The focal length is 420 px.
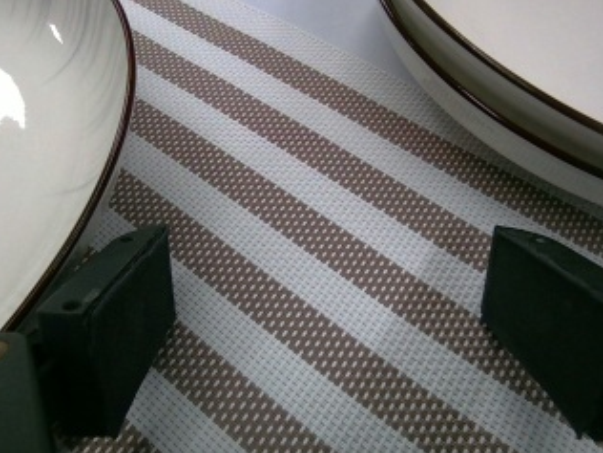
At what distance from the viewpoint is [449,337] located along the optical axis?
0.327 feet

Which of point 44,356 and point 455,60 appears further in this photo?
point 455,60

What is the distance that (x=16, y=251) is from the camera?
107mm

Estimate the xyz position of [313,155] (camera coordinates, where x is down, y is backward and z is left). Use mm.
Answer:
(-21, -124, -4)

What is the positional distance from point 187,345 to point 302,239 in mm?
39

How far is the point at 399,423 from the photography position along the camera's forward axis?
0.297 ft

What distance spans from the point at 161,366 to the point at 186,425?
0.047 ft

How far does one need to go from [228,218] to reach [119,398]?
0.185 feet

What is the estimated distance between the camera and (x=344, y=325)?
0.329 ft

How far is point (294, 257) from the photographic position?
0.356 ft

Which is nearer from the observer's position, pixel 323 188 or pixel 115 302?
pixel 115 302

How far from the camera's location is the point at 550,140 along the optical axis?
0.087 m

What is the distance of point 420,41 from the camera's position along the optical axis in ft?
0.326

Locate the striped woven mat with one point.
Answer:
[346, 218]

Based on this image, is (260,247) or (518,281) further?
(260,247)

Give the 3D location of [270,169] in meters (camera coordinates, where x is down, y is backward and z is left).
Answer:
(-0.017, -0.122, 0.009)

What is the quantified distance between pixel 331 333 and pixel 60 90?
0.107m

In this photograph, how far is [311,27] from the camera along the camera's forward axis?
0.500ft
